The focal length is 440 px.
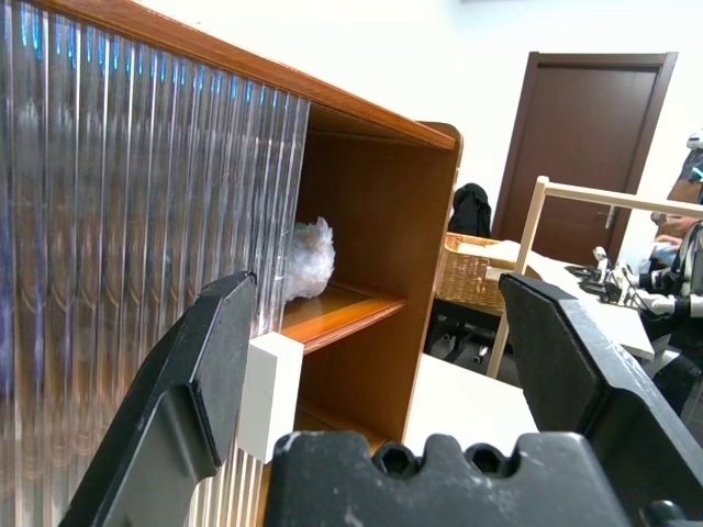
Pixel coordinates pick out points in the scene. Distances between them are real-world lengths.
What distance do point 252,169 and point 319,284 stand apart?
17.3 centimetres

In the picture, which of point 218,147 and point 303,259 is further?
point 303,259

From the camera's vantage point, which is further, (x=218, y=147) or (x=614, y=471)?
(x=218, y=147)

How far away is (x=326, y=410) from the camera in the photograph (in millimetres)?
493

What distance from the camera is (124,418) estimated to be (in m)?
0.07

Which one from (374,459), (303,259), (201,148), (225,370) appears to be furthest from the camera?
(303,259)

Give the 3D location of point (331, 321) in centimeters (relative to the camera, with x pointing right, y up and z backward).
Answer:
(-1.5, -4.5, -33.7)

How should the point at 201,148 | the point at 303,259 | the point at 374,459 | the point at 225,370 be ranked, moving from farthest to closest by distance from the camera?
the point at 303,259, the point at 201,148, the point at 225,370, the point at 374,459

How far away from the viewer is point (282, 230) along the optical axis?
0.791ft

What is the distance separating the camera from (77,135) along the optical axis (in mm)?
147

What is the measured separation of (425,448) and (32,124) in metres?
0.15

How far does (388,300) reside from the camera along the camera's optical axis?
0.42m

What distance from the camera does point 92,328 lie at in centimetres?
16.4

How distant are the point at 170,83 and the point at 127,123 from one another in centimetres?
2.5

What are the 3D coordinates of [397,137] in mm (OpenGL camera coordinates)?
(41, 112, -388)

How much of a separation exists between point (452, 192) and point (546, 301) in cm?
32.4

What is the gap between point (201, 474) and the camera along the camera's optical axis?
0.08 m

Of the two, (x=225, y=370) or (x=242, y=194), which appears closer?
(x=225, y=370)

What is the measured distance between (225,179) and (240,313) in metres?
0.12

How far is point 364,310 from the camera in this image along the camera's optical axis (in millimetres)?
378

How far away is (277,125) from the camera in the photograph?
0.23 metres

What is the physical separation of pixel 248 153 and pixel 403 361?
0.29 meters

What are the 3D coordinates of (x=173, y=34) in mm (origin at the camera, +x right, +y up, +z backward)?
(-65, 84, -158)
